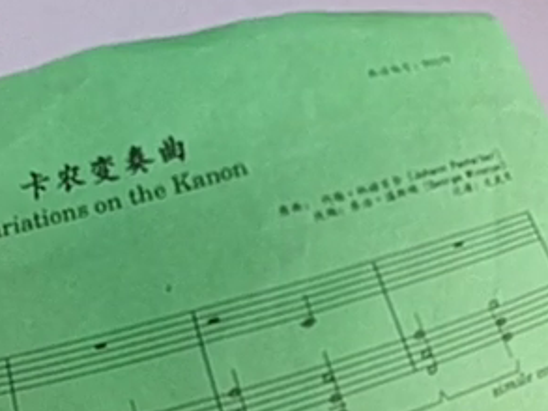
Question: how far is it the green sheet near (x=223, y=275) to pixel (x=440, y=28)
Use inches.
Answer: 3.2 inches.

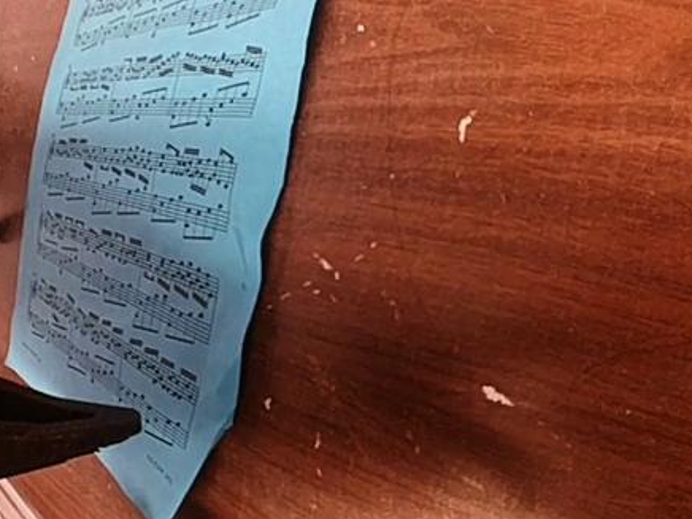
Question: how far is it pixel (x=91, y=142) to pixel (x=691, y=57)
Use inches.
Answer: 9.8 inches.

